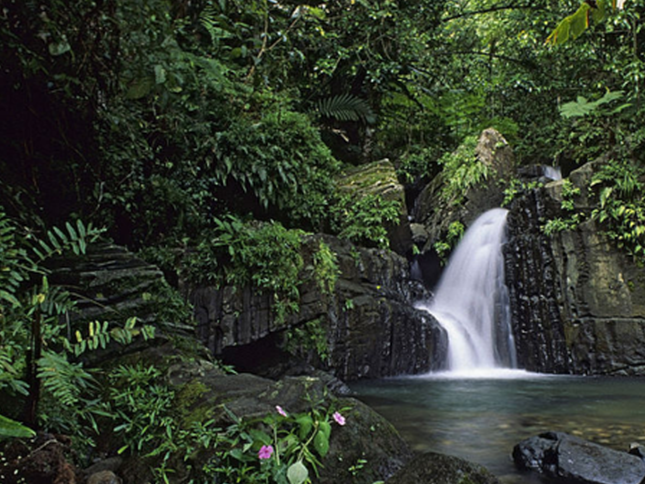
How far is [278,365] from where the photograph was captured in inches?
282

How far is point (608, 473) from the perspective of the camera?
11.4 feet

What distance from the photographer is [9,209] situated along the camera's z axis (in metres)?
3.67

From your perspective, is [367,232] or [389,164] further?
[389,164]

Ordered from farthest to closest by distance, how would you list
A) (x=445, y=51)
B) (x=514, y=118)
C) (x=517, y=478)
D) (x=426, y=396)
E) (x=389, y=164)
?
(x=514, y=118) → (x=445, y=51) → (x=389, y=164) → (x=426, y=396) → (x=517, y=478)

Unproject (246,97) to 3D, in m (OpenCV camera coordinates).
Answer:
(-1.11, -2.08, 7.67)

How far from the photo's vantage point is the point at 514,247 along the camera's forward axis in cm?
1044

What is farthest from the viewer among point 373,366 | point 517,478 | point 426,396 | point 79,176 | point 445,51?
point 445,51

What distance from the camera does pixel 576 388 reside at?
302 inches

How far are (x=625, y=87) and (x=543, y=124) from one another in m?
3.01

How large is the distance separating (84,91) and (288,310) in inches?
159

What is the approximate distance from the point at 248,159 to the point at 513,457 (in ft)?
16.4

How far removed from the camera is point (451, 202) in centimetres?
1213

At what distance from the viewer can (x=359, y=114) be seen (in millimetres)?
11769

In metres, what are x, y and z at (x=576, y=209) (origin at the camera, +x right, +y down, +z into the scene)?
(4.86, -0.58, 10.04)

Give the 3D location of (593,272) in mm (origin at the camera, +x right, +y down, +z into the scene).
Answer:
(4985, 599, 9555)

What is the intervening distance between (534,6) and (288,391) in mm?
13607

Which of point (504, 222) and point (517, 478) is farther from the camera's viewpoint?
point (504, 222)

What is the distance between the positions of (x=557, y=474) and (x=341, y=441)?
1.65 meters

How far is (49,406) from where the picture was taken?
2.63 meters

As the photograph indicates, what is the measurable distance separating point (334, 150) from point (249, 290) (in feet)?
22.0

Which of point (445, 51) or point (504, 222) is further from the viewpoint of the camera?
point (445, 51)

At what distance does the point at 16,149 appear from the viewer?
394 cm
